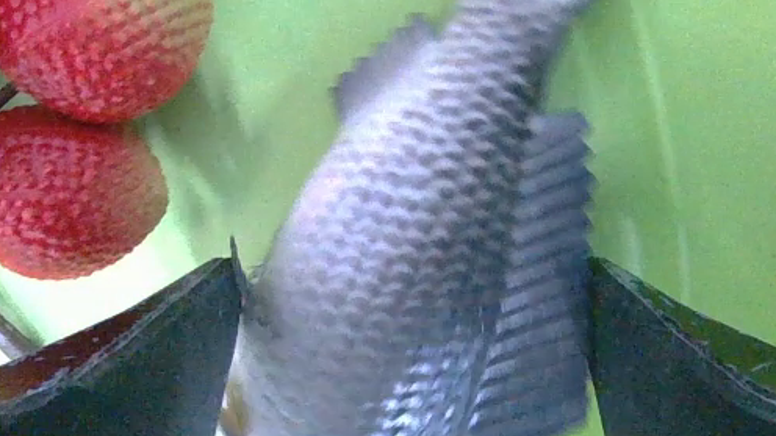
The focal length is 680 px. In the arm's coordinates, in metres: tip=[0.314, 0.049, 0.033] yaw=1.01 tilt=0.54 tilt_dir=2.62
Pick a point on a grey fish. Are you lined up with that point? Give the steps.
Grey fish: pixel (407, 369)
Going straight down, the gripper lands at: (408, 273)
Gap right in the image ~ 0.001 m
Gap up in the image ~ -0.005 m
Image right, in the arm's axes = (cos(yaw), sin(yaw)) = (cos(1.01), sin(1.01)) = (0.532, 0.847)
Image up, in the arm's axes = (-sin(yaw), cos(yaw)) = (-0.847, 0.532)
Move = gap right * image right + gap up * image up = 0.001 * (0.532, 0.847) + (-0.005) * (-0.847, 0.532) = (0.005, -0.002) m
Goal = tip + move = (0.314, 0.049) + (0.005, -0.002) = (0.319, 0.047) m
Length of the move = sqrt(0.005**2 + (-0.002)**2) = 0.005 m
Lined up (within 0.02 m)? 0.005 < 0.02, so yes
